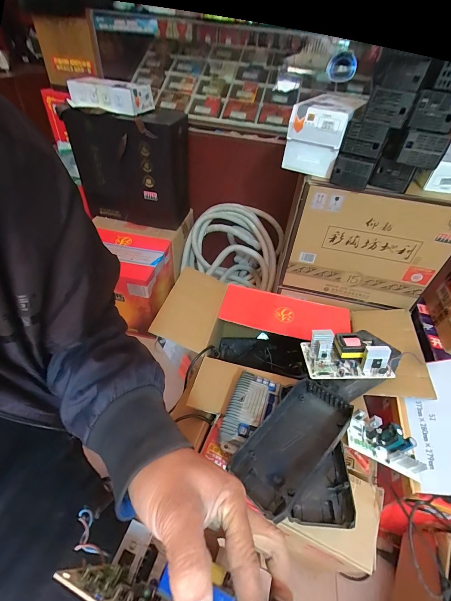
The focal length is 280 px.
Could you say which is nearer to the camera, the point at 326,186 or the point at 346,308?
the point at 326,186

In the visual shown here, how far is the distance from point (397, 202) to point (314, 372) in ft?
1.369

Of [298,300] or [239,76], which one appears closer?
[298,300]

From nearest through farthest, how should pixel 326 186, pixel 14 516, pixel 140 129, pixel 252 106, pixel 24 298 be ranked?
pixel 24 298 < pixel 14 516 < pixel 326 186 < pixel 140 129 < pixel 252 106

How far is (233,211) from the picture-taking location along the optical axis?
3.589 ft

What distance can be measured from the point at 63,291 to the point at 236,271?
106.0 centimetres

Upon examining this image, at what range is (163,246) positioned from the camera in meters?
1.012

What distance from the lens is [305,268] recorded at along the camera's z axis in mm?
790

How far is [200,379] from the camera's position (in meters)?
0.662

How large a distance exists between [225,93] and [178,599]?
118.1 centimetres

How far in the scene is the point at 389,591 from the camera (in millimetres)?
600

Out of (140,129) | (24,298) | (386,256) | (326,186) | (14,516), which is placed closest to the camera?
(24,298)

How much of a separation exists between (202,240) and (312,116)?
651mm

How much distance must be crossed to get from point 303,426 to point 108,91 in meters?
1.005

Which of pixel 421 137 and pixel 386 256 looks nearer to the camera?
pixel 421 137

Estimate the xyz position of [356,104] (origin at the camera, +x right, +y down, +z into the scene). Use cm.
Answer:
(27.8, -41.7, 59.3)

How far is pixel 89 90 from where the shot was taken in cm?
81.8

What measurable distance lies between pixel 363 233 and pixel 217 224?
1.812 feet

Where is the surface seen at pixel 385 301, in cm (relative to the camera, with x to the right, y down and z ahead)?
(45.5, 0.2, 79.3)

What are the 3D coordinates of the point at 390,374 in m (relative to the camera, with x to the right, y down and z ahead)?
(0.327, 0.147, 0.550)

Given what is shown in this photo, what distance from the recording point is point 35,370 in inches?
10.60

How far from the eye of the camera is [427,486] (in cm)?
49.1

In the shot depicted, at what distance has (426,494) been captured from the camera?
486mm
